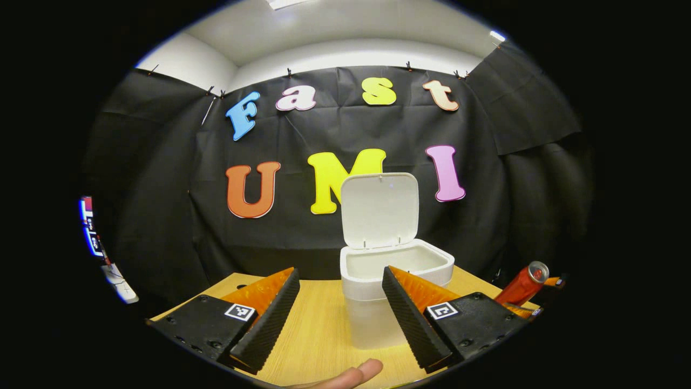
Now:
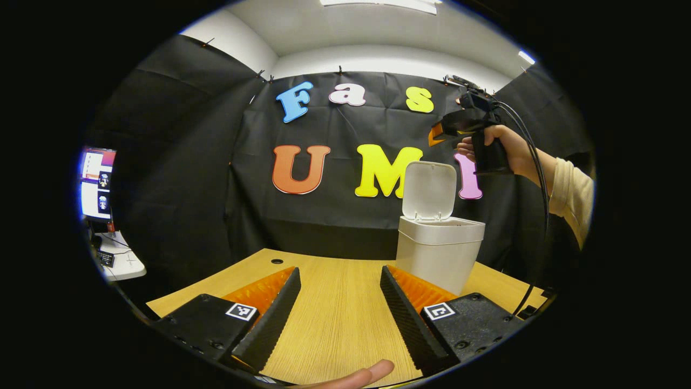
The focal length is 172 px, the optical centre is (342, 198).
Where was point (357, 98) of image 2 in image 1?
[306, 101]
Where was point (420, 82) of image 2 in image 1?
[379, 71]
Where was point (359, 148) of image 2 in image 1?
[310, 158]
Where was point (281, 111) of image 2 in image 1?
[230, 128]
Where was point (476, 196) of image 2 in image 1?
[457, 197]
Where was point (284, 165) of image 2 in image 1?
[237, 188]
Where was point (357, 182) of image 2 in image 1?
[312, 198]
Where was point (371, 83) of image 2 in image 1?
[322, 81]
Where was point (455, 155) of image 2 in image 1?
[427, 150]
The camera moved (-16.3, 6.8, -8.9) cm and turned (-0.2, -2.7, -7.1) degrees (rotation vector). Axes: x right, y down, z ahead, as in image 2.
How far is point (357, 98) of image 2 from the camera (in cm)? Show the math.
In image 1: (306, 101)
Lens distortion: too large to triangulate
Depth: about 85.2 cm
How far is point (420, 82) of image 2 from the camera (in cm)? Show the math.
In image 1: (379, 71)
Lens distortion: too large to triangulate
Depth: about 83.2 cm
